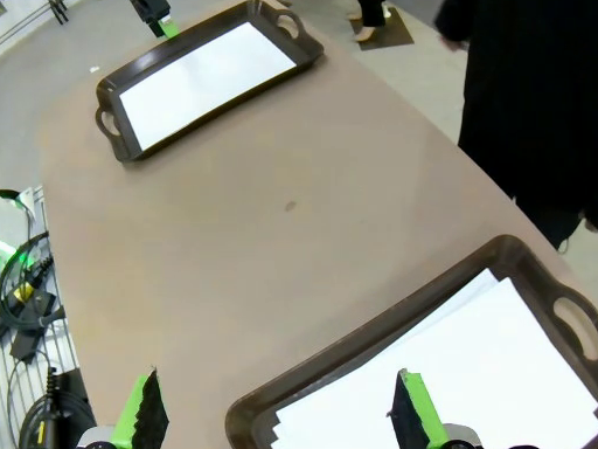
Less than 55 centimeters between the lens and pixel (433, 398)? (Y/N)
Y
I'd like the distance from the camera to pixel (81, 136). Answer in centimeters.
The distance from the camera to pixel (81, 136) is 73.7 centimeters.
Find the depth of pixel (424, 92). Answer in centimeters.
In this image, the depth of pixel (424, 92) is roughly 179.8 centimeters.
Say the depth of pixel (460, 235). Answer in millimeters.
Seen from the camera, pixel (460, 235) lies at a depth of 488 millimeters.
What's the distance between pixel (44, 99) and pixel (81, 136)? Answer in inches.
The actual distance between pixel (44, 99) and pixel (81, 136) is close to 94.8 inches.
